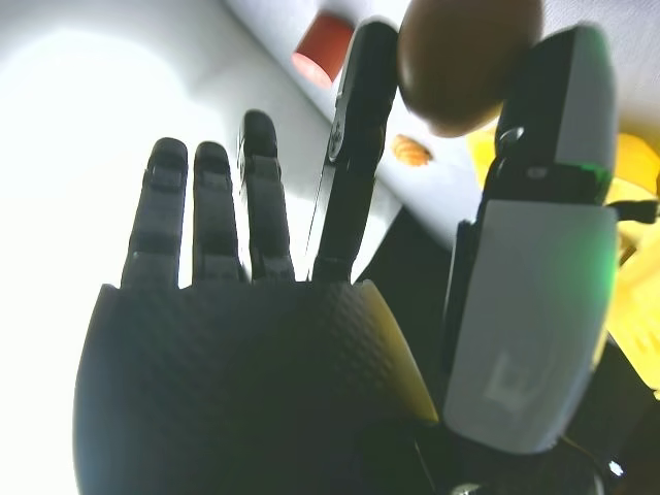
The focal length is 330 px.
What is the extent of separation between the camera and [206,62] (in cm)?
27.2

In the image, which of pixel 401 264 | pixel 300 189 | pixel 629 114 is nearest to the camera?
pixel 629 114

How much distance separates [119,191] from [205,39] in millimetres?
147

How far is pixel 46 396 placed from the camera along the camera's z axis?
0.292 m

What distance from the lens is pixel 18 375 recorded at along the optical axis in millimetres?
270

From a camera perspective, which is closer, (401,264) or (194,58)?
(194,58)

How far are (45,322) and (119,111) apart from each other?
190 mm

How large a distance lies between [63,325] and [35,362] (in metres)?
0.039

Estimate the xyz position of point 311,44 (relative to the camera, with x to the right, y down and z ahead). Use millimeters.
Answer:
(-11, -112, 169)

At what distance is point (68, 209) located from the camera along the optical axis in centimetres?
25.5

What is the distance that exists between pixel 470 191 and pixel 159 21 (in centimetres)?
31.0

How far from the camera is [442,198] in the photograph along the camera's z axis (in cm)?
41.5

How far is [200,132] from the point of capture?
0.969 ft

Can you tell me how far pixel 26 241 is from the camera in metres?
0.244

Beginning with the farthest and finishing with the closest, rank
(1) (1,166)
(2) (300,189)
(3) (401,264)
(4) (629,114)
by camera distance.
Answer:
(3) (401,264) > (2) (300,189) > (1) (1,166) > (4) (629,114)

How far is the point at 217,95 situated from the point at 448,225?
39.4 centimetres

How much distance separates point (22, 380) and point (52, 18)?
290 mm

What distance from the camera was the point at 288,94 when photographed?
33.6 centimetres

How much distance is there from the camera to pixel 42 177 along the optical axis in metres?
0.236

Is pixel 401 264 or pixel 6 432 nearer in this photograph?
pixel 6 432

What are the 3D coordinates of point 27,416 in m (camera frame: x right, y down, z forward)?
(-0.284, 0.148, 0.287)

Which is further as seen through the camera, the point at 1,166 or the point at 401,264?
the point at 401,264

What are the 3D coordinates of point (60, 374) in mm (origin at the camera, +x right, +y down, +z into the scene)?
(-255, 110, 293)
